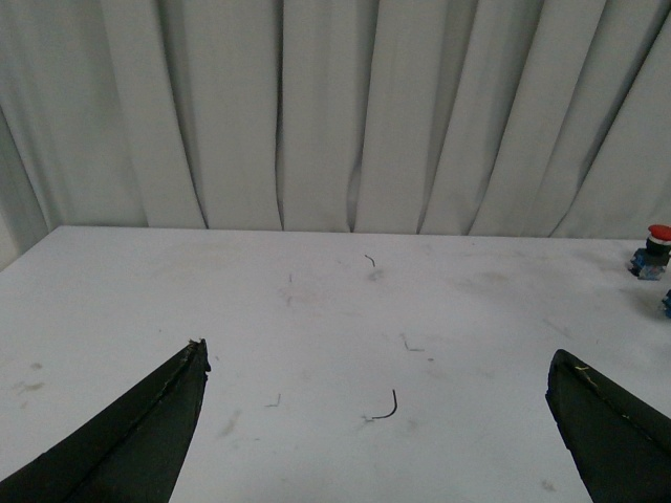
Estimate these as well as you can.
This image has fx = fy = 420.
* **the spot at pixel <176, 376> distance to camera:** 8 cm.
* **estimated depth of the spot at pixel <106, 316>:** 50 cm.
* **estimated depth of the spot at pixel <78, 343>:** 46 cm.
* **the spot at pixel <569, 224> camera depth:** 69 cm.
